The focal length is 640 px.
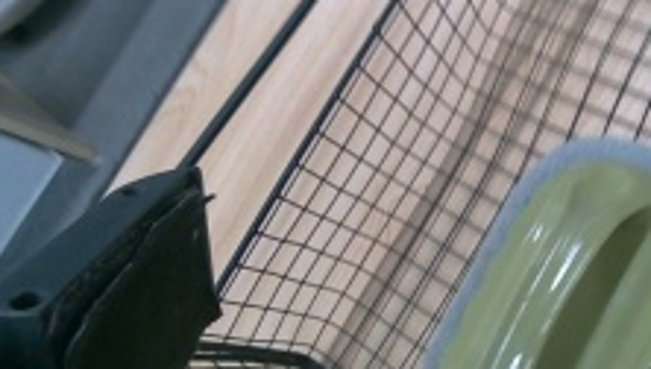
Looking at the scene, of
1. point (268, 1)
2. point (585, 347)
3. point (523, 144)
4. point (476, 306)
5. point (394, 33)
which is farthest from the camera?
point (268, 1)

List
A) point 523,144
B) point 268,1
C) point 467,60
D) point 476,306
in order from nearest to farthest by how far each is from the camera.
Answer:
point 476,306 → point 523,144 → point 467,60 → point 268,1

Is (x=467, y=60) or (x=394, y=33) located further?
(x=394, y=33)

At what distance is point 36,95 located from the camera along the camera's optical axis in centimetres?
164.6

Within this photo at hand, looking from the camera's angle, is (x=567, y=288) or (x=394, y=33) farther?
(x=394, y=33)

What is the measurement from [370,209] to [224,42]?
0.16m

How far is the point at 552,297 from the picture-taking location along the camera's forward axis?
18.3cm

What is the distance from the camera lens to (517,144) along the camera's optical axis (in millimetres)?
256

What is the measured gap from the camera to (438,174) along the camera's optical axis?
273mm

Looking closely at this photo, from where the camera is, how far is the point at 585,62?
249 mm

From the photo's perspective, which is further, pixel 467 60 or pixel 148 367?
pixel 467 60

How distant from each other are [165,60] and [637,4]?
4.179ft

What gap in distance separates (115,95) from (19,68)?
0.42 metres

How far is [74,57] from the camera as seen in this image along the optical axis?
161.3cm

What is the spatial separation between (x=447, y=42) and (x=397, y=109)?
3.9 centimetres

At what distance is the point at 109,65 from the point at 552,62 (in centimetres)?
140.8

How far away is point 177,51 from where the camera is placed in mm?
1403

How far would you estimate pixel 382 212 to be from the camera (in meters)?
0.28

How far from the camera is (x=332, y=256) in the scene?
0.929ft

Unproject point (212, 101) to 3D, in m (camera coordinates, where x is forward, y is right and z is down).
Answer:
(0.374, -0.063, -0.048)

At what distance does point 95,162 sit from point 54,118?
246 mm

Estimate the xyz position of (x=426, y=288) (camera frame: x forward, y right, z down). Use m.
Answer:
(0.260, 0.042, 0.043)

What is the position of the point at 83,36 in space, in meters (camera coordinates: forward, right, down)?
(1.624, -0.577, -0.361)
